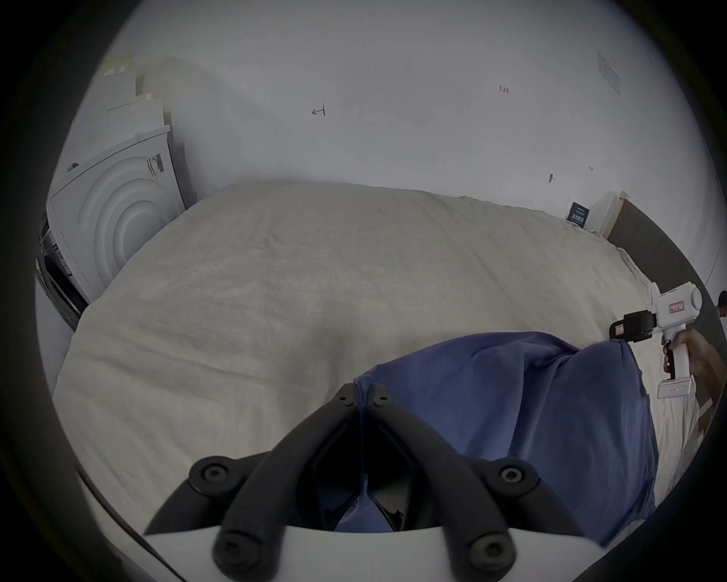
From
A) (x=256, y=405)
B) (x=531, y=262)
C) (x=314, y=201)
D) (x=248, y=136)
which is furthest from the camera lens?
(x=248, y=136)

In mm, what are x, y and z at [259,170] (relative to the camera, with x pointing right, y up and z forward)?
(-414, 479, 699)

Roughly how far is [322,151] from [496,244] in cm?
64.6

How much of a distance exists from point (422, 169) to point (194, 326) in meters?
0.810

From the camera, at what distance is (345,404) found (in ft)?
0.285

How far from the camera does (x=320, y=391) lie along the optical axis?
19.7 cm

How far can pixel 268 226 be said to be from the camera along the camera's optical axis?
0.423 m

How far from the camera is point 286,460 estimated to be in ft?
0.162

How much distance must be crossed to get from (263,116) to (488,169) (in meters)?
0.868

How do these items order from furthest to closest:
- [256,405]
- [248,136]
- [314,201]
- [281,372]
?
[248,136] > [314,201] > [281,372] > [256,405]

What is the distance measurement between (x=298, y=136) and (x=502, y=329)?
82.6cm

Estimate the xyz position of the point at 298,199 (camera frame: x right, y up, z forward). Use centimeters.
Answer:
(-18.0, 25.5, 54.3)

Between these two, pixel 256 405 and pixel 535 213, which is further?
pixel 535 213

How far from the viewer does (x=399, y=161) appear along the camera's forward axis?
678 mm

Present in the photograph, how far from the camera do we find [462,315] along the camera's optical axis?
0.275 metres

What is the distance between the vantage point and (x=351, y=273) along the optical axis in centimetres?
32.4

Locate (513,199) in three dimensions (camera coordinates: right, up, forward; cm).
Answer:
(63.7, 39.7, 72.0)

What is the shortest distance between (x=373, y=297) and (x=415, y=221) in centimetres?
27.3

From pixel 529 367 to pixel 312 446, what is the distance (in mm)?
248

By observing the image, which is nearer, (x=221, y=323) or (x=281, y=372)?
(x=281, y=372)

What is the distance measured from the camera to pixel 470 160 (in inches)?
25.27

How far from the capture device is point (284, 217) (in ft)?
1.496
